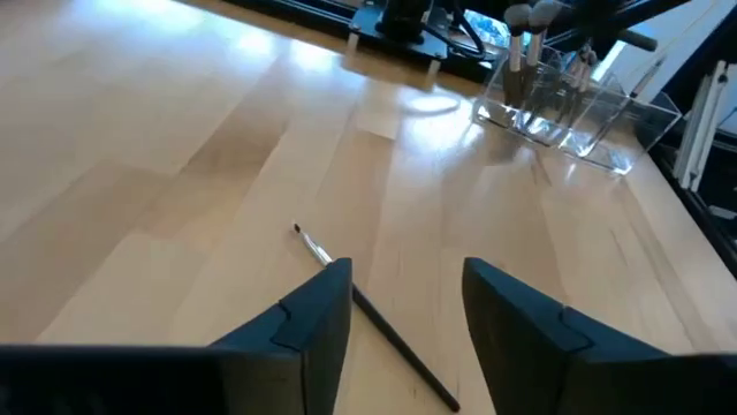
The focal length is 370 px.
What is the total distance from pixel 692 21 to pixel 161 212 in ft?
1.954

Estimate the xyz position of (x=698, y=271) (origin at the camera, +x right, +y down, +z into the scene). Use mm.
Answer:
(293, 54, 332)

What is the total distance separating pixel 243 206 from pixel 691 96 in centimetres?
53.0

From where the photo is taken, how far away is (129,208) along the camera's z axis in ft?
0.736

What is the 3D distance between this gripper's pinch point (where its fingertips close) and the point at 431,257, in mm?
154

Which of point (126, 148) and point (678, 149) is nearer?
point (126, 148)

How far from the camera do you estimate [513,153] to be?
0.393m

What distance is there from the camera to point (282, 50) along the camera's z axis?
419 mm

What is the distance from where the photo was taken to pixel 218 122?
11.90 inches

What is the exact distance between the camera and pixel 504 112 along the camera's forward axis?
42.1 cm

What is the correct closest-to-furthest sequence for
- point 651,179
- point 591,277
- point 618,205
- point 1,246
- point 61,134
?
point 1,246 < point 61,134 < point 591,277 < point 618,205 < point 651,179

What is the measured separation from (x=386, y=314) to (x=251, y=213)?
0.356 ft

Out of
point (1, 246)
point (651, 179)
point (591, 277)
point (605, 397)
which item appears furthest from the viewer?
point (651, 179)

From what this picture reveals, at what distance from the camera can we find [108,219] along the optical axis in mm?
215

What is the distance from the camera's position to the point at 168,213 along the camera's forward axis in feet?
0.749

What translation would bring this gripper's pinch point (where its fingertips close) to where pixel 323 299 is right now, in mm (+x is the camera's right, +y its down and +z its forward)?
(-20, -1, -33)

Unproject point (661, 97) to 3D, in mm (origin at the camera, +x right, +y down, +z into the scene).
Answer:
(310, -122, 396)

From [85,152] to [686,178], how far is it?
0.584m

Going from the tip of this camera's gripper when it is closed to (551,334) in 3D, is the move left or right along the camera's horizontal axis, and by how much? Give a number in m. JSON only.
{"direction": "right", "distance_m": 0.020}

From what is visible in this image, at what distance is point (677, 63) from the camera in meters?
0.447

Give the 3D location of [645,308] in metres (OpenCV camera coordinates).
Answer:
(0.207, 0.074, 0.280)

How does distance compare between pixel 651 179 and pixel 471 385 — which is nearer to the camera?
pixel 471 385

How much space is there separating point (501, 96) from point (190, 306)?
36.9 cm

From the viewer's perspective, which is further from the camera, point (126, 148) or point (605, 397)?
point (126, 148)

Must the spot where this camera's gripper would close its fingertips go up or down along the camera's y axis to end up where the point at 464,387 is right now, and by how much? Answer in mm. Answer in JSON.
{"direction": "down", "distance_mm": 76}

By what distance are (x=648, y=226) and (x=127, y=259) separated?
1.433ft

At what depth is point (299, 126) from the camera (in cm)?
32.8
